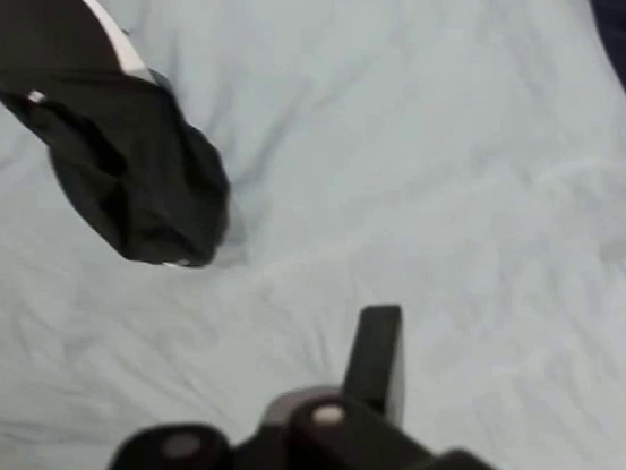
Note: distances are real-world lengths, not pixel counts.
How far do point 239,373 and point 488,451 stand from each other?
0.271 m

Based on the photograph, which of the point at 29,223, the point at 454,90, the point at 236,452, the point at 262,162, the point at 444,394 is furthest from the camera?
the point at 29,223

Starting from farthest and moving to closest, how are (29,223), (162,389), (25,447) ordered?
(25,447), (162,389), (29,223)

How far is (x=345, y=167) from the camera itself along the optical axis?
612 mm

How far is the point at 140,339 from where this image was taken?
3.026 feet

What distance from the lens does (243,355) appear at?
33.77 inches

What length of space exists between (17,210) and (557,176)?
537mm

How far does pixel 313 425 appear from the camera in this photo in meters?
0.114

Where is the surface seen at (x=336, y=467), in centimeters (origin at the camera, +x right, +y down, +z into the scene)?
(0.3, 2.9, 10.6)

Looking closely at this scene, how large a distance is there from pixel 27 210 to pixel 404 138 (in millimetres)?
425

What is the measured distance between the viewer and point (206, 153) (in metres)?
0.662

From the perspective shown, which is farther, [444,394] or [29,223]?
[29,223]

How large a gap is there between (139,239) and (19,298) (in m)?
0.315

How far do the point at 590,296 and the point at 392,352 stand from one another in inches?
19.18

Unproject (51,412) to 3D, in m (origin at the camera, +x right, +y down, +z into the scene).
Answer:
(-0.330, 0.232, 1.159)

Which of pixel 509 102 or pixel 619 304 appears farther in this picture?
pixel 619 304

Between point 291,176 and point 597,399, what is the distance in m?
0.309

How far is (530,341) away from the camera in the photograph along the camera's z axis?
0.650 meters

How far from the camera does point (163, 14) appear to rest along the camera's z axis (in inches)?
23.10

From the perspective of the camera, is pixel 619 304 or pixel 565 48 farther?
pixel 619 304

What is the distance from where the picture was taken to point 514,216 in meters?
0.569

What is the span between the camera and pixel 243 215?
2.305 feet

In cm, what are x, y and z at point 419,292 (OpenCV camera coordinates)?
(8.7, 4.7, 67.4)
